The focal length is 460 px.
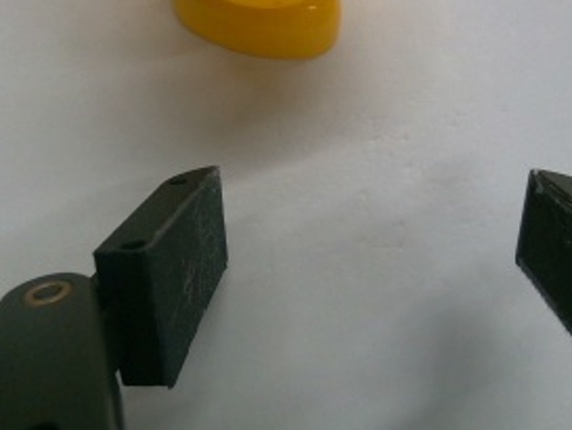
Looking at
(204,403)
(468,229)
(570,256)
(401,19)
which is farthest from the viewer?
(401,19)

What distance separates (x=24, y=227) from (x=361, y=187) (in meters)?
0.081

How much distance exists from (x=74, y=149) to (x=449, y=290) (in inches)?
3.99

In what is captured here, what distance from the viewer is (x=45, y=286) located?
73 millimetres

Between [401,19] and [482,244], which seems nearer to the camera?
[482,244]

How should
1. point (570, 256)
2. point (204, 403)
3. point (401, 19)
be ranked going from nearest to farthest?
point (570, 256) < point (204, 403) < point (401, 19)

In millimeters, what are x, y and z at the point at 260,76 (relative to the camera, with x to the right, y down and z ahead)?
(-7, -40, 133)

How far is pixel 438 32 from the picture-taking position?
5.79 inches

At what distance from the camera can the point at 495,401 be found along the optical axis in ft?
0.342

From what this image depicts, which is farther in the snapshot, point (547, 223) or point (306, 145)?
point (306, 145)

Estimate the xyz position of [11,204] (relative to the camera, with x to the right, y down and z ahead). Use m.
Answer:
(-0.063, -0.002, 0.113)

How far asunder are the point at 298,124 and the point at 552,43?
10.2 centimetres

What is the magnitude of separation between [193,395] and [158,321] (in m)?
0.036

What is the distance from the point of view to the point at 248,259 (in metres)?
0.113

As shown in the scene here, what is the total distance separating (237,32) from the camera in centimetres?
12.9

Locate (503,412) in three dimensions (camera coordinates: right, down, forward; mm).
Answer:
(52, 47, 104)

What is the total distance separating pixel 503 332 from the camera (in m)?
0.111

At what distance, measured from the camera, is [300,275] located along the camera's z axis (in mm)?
112

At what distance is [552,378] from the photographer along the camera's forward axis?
0.107 metres

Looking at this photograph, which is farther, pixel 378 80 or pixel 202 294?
pixel 378 80

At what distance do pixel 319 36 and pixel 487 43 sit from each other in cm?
6.1

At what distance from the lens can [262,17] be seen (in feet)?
0.413
